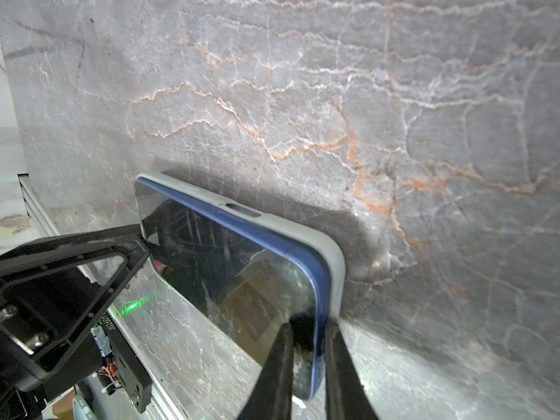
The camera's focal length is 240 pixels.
### What's the distance between point (457, 390) and point (498, 188)? (in centimetres) Digits only.
7.0

### Calculate the distance from point (356, 79) to point (363, 337). (in centimetres) Digits only.
9.6

### Which is farther away in this picture, point (128, 263) or point (457, 390)?
point (128, 263)

### What distance is point (363, 337) from the camera at? (in centimetres) Digits only.
10.1

